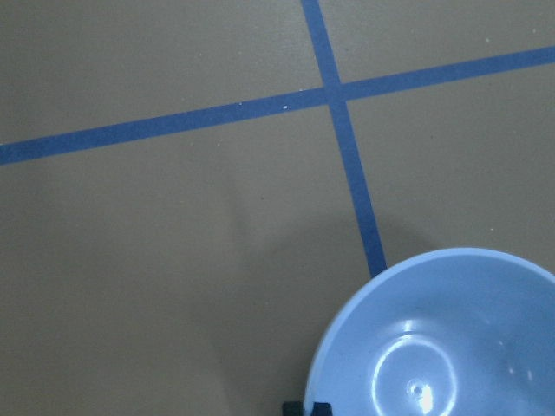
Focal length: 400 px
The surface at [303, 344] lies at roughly 20.4 cm from the camera.
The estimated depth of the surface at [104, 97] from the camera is 20.6 cm.
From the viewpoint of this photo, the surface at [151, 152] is 20.6 cm away.
